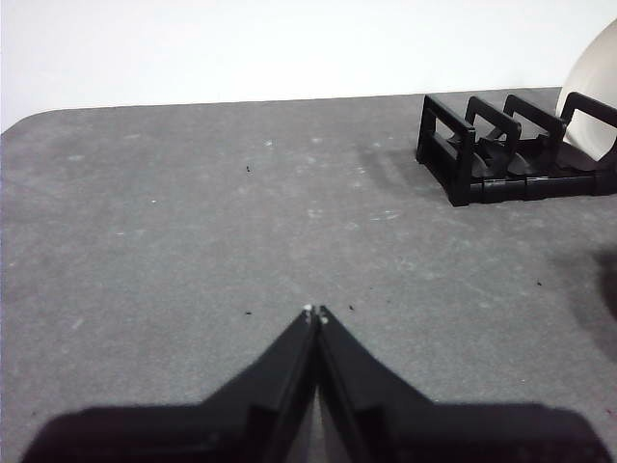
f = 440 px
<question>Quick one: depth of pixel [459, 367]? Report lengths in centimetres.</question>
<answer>27.1 centimetres</answer>
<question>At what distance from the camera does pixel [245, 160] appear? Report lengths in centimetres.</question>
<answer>52.9 centimetres</answer>
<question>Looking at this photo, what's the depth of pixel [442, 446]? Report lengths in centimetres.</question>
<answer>5.2 centimetres</answer>
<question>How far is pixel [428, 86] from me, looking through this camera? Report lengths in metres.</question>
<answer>0.780 metres</answer>
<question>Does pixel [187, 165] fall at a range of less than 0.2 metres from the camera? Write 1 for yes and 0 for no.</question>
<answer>0</answer>
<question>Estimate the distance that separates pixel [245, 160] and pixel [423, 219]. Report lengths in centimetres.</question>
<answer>23.1 centimetres</answer>
